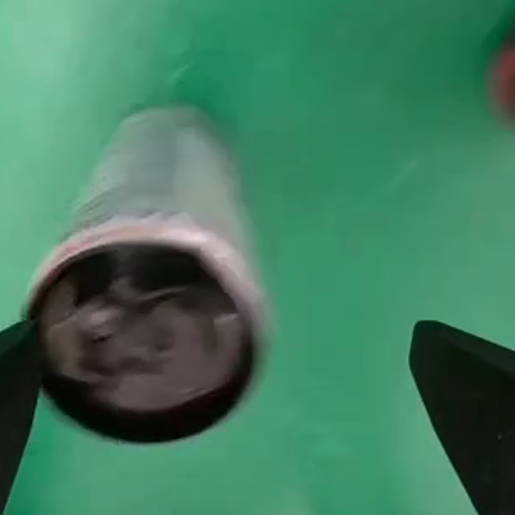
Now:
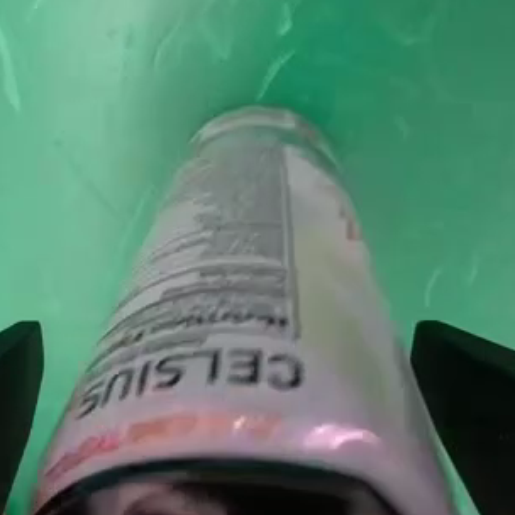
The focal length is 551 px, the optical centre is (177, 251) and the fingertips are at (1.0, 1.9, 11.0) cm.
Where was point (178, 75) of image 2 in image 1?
[102, 81]
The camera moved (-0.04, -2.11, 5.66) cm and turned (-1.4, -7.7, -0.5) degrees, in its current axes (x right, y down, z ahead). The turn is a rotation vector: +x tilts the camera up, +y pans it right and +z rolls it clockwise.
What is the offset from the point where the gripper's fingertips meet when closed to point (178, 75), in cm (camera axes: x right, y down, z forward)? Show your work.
In image 1: (102, 81)
Lens distortion: small
Without the rotation = (102, 81) rotated by (1.4, 7.7, 0.5) degrees = (178, 67)
Disparity in y = 67 - 75 = -8 px, too small to triangulate
Depth by eye ≈ 19.6 cm
Right of the camera = (x - centre x) * depth / focal length = (178 - 177) * 19.6 / 551 = 0.0 cm
Down from the camera = (y - centre y) * depth / focal length = (75 - 251) * 19.6 / 551 = -6.3 cm
From the fingertips = (right, down, depth) - fingertips = (0.0, -6.3, 19.6) - (1.0, 1.9, 11.0) = (-1.0, -8.2, 8.6) cm
Would the fingertips close on that exact spot? no
